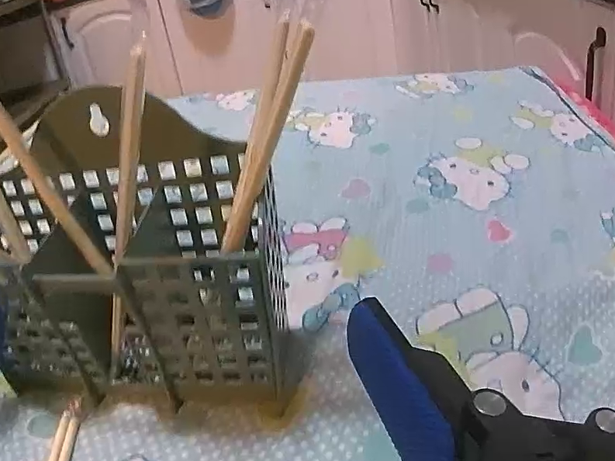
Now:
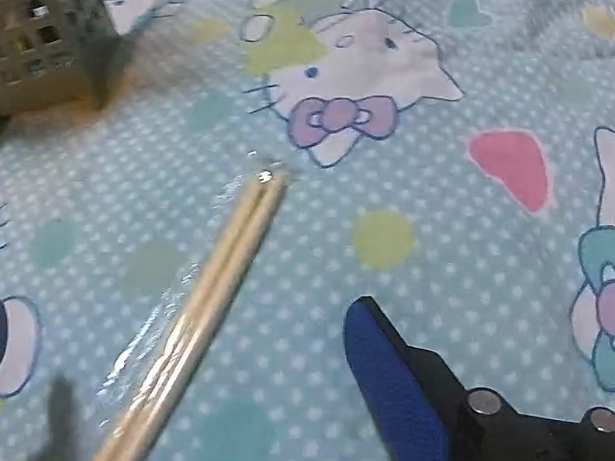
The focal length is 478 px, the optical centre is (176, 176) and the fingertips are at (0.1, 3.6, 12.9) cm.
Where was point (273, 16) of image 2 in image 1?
[436, 347]
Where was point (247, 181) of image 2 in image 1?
out of view
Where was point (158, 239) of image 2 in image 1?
out of view
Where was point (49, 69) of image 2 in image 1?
[245, 381]
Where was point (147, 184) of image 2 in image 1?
out of view
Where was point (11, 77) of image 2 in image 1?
[204, 377]
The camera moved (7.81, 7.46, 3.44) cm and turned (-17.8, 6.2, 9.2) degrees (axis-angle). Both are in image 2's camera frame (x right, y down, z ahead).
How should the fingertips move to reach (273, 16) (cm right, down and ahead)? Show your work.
In image 1: (436, 347)
Lens distortion: too large to triangulate
Estimated depth ≈ 21.9 cm
Right of the camera ≈ 4.7 cm
Down from the camera ≈ -7.8 cm
Offset = (right, down, depth) - fingertips = (4.7, -7.8, 21.9) - (0.1, 3.6, 12.9) = (4.6, -11.4, 9.0) cm
If I closed now, would that point be between the fingertips? no
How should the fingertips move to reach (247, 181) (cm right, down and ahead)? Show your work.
In image 1: out of view, so can't triangulate
Estimated depth ≈ 16.0 cm
Right of the camera = (x - centre x) · depth / focal length = (247 - 176) · 16.0 / 478 = 2.4 cm
Down from the camera = (y - centre y) · depth / focal length = (181 - 176) · 16.0 / 478 = 0.2 cm
Offset = (right, down, depth) - fingertips = (2.4, 0.2, 16.0) - (0.1, 3.6, 12.9) = (2.3, -3.4, 3.1) cm
If I closed now, would that point be between the fingertips? no
